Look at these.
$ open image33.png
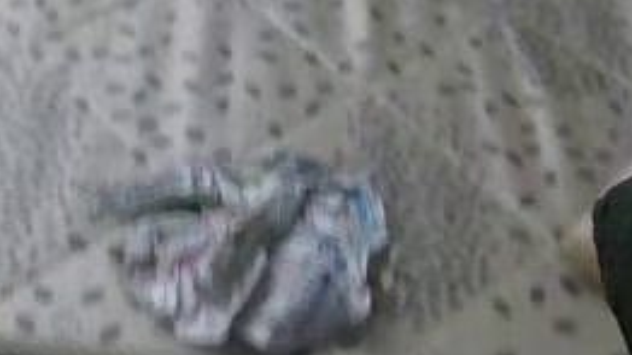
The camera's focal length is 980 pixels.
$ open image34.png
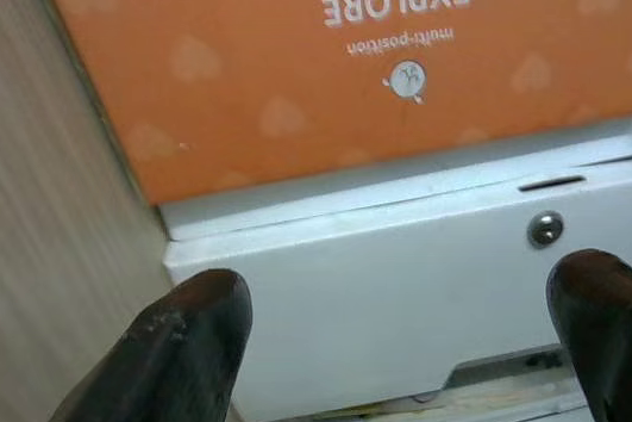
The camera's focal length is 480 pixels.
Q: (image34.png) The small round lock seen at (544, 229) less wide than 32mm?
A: Yes.
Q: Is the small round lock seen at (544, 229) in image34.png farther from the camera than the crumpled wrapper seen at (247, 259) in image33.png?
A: No.
